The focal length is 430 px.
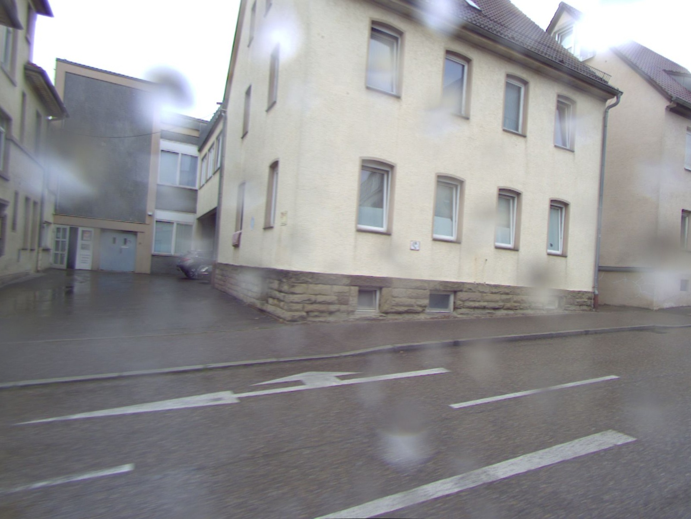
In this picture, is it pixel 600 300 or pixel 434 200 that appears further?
pixel 600 300

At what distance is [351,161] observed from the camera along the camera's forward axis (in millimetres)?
9448

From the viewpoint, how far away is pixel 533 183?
1192 centimetres

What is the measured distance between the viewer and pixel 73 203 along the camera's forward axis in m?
22.8

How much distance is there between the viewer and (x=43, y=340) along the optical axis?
6.78 metres

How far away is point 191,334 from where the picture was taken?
758 cm

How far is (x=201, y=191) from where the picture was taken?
22.5m

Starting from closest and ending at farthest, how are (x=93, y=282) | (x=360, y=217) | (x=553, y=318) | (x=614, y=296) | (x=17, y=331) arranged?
(x=17, y=331), (x=360, y=217), (x=553, y=318), (x=614, y=296), (x=93, y=282)

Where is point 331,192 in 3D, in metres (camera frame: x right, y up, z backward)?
(-0.30, 1.38, -9.25)

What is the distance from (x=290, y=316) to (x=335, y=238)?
73.8 inches

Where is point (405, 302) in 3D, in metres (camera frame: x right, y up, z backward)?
(1.44, -1.00, -10.11)

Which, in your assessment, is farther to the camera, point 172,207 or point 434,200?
point 172,207

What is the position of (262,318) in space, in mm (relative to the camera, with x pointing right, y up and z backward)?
(-1775, -1209, -9303)

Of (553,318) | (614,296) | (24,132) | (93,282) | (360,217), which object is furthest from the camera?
(93,282)

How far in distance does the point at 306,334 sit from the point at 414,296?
2833mm

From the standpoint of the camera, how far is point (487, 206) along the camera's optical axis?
11.2 metres

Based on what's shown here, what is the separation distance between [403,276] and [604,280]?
10.7 m

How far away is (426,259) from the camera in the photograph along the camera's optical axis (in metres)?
10.3

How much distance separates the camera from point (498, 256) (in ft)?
37.6

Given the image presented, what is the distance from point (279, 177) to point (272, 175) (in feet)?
4.70

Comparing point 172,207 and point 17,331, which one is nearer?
point 17,331

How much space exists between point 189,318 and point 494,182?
26.9 feet

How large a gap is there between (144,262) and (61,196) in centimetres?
490
